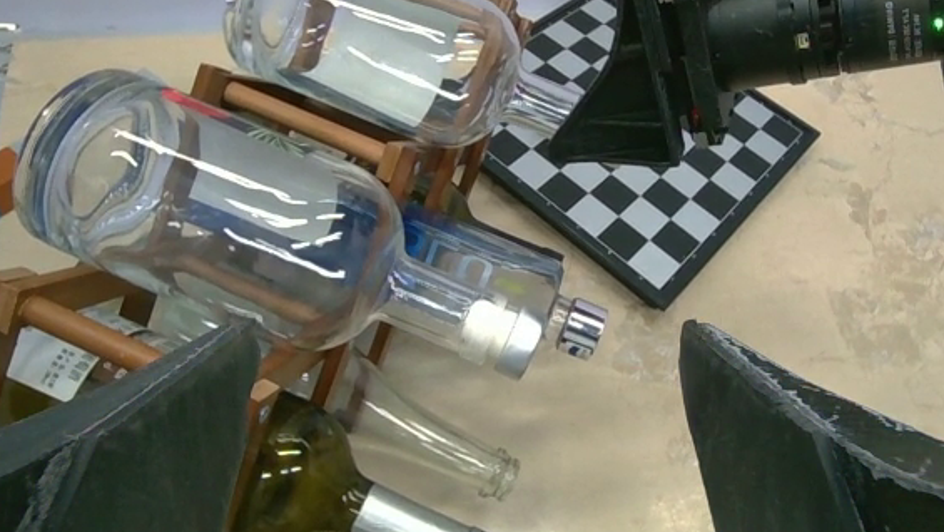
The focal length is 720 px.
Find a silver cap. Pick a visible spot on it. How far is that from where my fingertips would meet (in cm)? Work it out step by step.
Where the fingertips would meet: pixel (468, 334), depth: about 14.8 cm
Silver cap: pixel (587, 317), depth: about 43.0 cm
Ahead = object depth - fingertip depth = 43.0 - 14.8 = 28.2 cm
Right of the fingertips: about 5.6 cm
Down from the fingertips: about 3.6 cm
Distance = sqrt(ahead^2 + right^2 + down^2) = sqrt(28.2^2 + 5.6^2 + 3.6^2) = 29.0 cm
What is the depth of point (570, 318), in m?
0.428
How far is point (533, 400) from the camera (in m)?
0.563
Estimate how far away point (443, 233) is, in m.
0.433
